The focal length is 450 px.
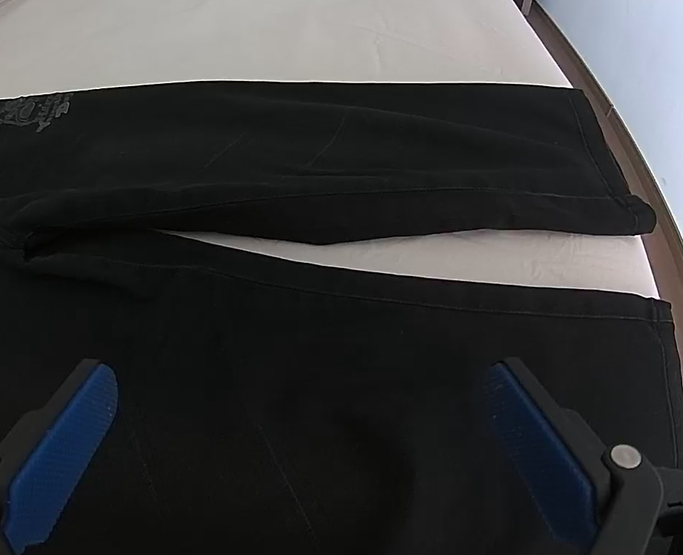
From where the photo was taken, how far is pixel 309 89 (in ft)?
1.153

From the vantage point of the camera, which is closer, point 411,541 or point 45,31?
point 411,541

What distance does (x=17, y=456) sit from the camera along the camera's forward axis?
6.8 centimetres

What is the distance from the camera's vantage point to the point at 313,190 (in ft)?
0.958

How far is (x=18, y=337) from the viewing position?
0.218 m

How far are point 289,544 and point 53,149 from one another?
336 millimetres

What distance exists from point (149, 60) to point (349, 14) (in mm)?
272

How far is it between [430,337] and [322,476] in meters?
0.094

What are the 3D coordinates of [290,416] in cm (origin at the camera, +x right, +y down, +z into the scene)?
(-2.4, 6.9, 21.5)

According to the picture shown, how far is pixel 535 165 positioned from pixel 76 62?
550 millimetres

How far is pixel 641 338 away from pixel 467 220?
0.468 feet

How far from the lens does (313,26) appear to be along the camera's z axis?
0.501 metres

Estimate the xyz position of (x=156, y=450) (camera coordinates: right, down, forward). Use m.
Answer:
(-0.089, 0.088, 0.197)

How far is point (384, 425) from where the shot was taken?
0.214 m

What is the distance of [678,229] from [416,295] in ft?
4.196

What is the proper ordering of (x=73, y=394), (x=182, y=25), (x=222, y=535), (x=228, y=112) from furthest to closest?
(x=182, y=25)
(x=228, y=112)
(x=222, y=535)
(x=73, y=394)

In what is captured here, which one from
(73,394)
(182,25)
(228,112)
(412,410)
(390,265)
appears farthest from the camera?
(182,25)

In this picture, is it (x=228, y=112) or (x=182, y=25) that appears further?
(x=182, y=25)

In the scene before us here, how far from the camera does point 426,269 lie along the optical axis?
286 mm

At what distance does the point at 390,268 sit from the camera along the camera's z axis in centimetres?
28.0

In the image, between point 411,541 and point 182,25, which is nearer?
point 411,541

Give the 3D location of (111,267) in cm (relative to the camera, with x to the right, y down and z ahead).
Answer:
(-14.3, -0.4, 25.3)

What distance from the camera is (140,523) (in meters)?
0.176
